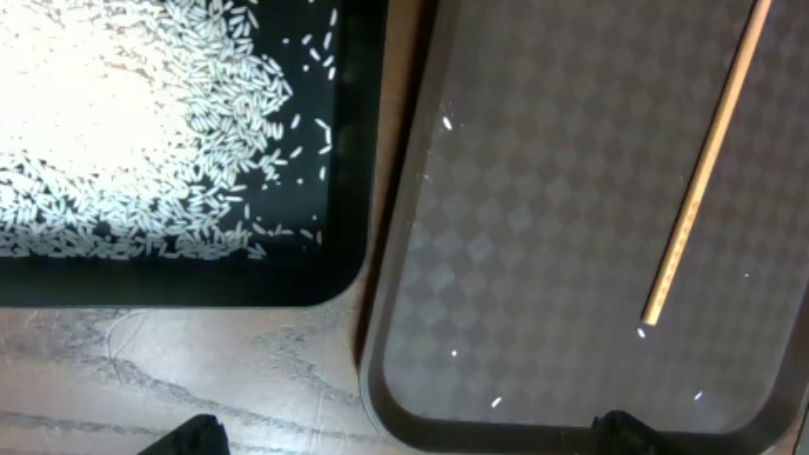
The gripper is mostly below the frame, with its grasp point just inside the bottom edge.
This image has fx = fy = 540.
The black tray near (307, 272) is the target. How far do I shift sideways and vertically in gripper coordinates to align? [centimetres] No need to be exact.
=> The gripper should go 4 cm left and 4 cm down.
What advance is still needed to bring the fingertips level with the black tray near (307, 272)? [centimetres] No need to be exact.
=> Around 14 cm forward.
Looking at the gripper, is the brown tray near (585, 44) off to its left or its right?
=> Pretty sure it's right.
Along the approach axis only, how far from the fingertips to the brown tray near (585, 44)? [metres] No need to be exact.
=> Estimated 0.21 m.
